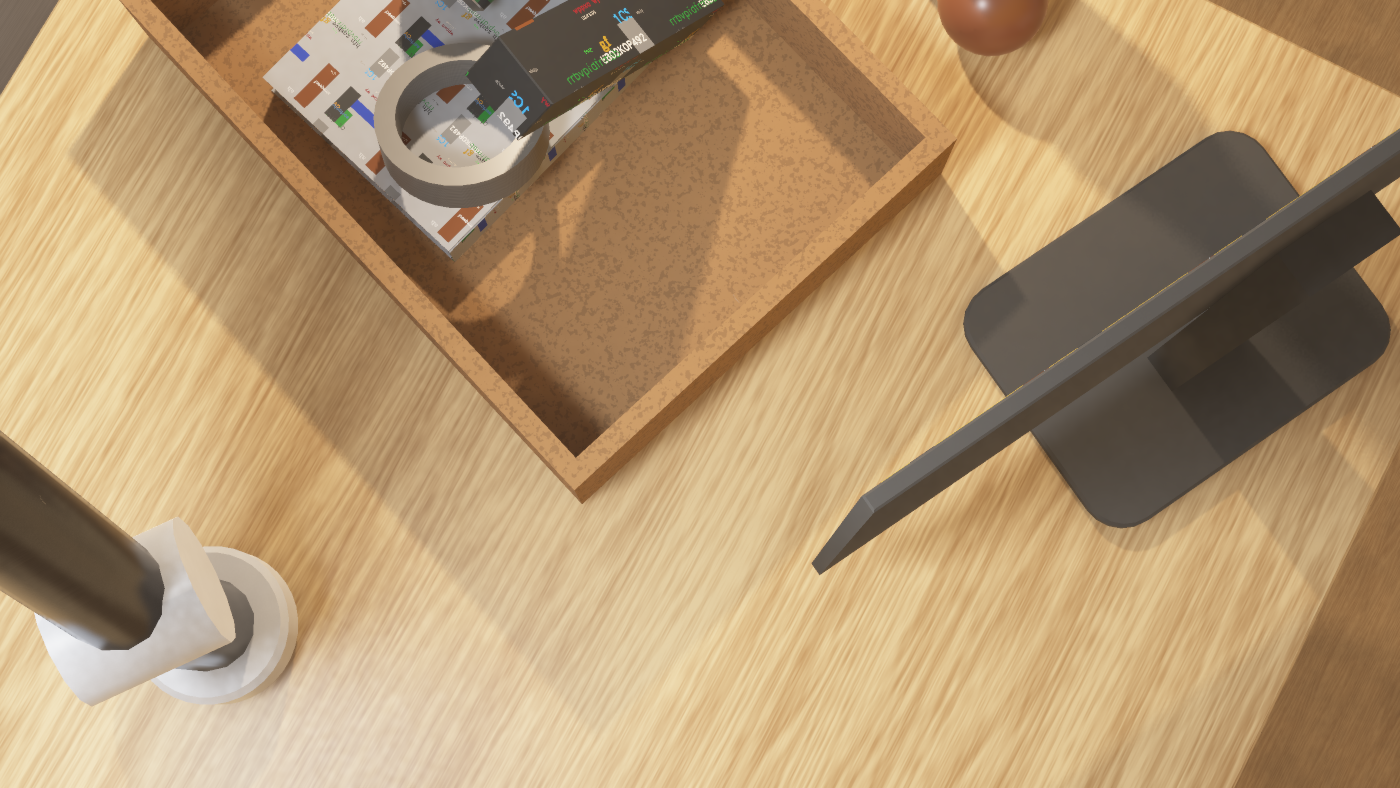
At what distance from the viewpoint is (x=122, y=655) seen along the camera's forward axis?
37.70 inches

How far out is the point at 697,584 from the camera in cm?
117.5

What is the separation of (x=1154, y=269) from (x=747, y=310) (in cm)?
26.0

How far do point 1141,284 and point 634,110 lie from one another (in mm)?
327

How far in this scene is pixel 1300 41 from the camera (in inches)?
84.16

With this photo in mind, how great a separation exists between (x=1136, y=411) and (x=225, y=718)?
570 millimetres

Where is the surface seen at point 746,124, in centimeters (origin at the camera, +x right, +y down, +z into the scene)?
(2.9, -16.6, 121.7)

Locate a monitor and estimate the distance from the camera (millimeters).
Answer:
(1158, 395), 1183 millimeters

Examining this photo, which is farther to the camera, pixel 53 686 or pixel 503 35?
pixel 53 686

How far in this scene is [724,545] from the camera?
1.178m

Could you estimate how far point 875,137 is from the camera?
47.87 inches

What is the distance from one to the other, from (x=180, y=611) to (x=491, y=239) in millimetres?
342

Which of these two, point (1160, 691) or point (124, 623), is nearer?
point (124, 623)

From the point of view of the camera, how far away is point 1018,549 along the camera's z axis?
1.178 meters

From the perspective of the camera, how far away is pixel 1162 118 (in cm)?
122.1

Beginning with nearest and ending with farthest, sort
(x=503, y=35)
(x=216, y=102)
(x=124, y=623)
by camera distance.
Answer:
(x=124, y=623), (x=503, y=35), (x=216, y=102)

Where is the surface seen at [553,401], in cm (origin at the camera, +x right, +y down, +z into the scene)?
(-8.8, 0.5, 118.9)

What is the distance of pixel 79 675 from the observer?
956 millimetres
